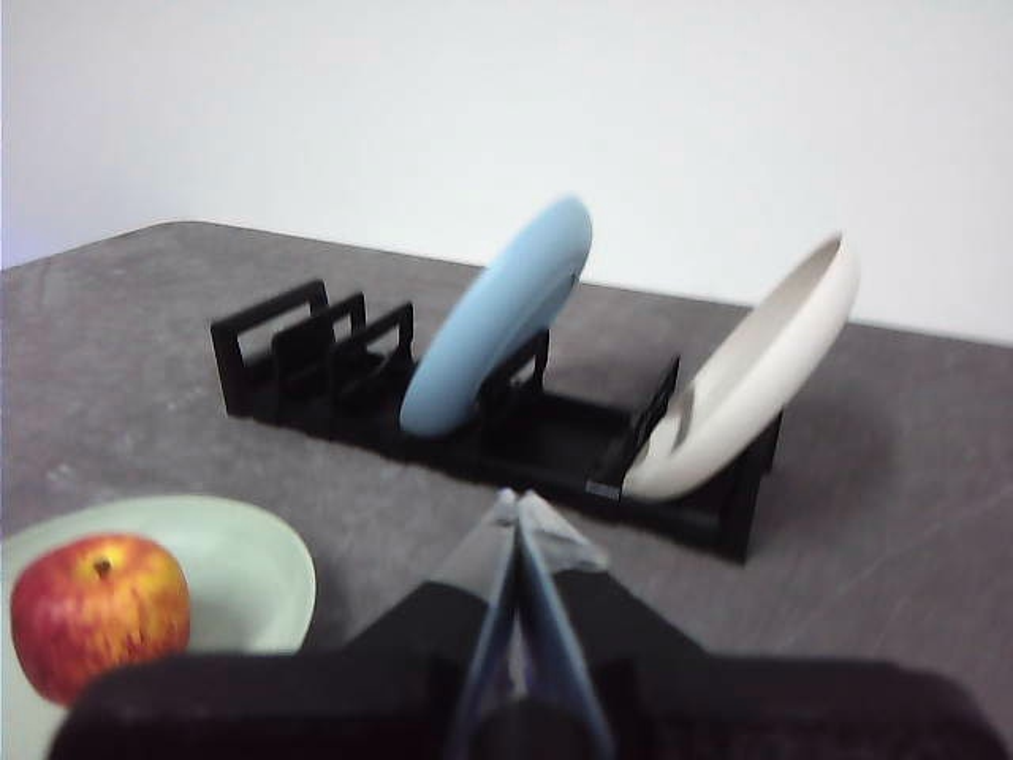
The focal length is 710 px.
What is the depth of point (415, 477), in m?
0.493
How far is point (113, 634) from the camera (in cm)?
29.7
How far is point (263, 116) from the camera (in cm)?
91.9
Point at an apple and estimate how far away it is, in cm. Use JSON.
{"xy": [100, 605], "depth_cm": 29.6}
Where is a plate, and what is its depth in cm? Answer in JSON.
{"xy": [515, 300], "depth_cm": 40.0}
